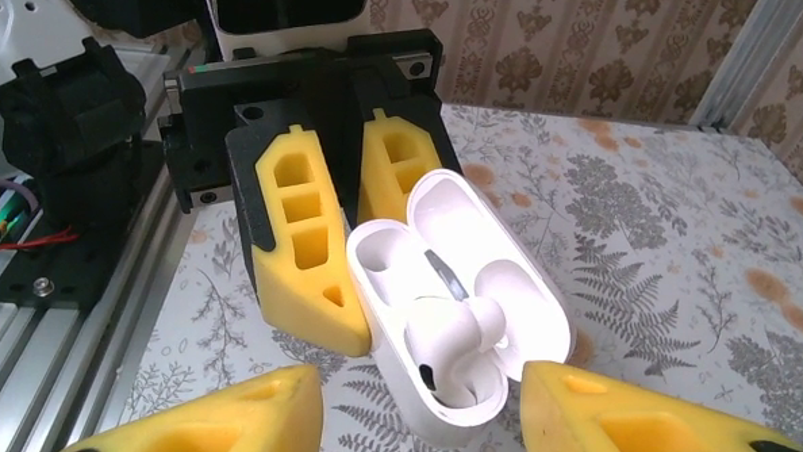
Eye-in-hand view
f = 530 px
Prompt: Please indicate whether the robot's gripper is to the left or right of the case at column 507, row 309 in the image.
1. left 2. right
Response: 1

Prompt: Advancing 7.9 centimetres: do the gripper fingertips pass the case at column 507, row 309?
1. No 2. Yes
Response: 2

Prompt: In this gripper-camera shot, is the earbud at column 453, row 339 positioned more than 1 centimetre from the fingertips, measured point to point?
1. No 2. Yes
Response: 2

